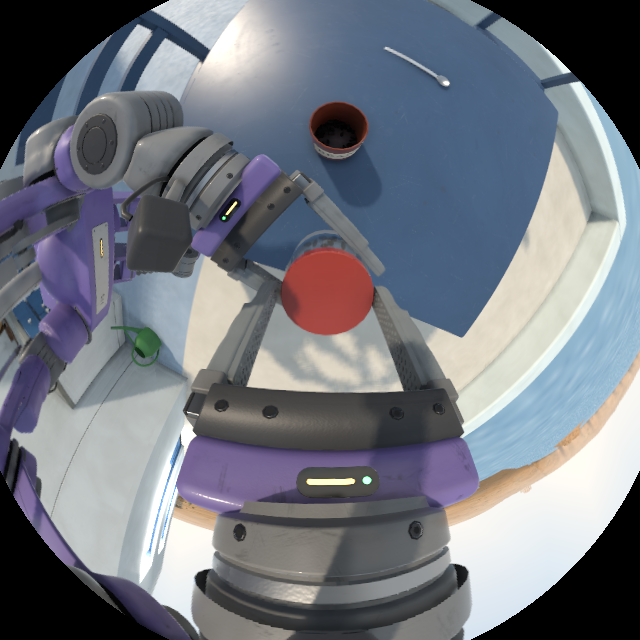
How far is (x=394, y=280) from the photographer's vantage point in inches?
13.91

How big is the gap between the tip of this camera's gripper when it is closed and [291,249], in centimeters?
19.1

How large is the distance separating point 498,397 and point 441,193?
1.908 metres

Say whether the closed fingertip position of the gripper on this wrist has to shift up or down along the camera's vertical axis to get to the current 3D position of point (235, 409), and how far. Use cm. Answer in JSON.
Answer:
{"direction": "down", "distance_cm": 4.8}

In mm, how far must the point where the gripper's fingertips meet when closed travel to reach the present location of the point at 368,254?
53

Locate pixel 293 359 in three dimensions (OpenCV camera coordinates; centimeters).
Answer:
(-18.5, 27.6, 146.4)

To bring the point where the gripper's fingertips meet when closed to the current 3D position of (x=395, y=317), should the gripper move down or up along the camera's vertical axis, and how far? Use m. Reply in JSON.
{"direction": "down", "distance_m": 0.020}

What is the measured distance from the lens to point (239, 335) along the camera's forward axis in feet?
0.329

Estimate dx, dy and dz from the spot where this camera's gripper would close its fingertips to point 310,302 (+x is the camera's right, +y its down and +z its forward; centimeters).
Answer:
(-1.1, 0.9, -0.8)

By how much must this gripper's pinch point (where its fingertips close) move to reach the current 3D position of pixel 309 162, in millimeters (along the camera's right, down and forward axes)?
(-19, -207, 84)

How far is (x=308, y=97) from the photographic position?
0.620 feet

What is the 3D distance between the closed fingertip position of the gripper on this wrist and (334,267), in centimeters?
2.8

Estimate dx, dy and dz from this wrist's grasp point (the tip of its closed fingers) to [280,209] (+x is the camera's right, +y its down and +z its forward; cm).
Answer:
(-3.0, -5.1, -4.1)

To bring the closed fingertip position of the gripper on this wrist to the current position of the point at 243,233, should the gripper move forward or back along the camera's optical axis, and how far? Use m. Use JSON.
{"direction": "back", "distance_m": 0.035}

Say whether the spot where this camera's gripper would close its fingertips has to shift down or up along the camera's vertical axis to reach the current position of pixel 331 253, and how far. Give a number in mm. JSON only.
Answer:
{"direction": "up", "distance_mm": 23}

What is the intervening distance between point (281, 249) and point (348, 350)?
116.0 cm

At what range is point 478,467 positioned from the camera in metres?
12.203

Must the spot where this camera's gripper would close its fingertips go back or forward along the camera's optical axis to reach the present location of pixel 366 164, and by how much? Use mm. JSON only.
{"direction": "forward", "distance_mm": 84}

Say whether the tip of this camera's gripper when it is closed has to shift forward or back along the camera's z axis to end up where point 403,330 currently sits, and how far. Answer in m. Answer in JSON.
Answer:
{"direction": "back", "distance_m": 0.056}

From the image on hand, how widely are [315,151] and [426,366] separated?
312 mm
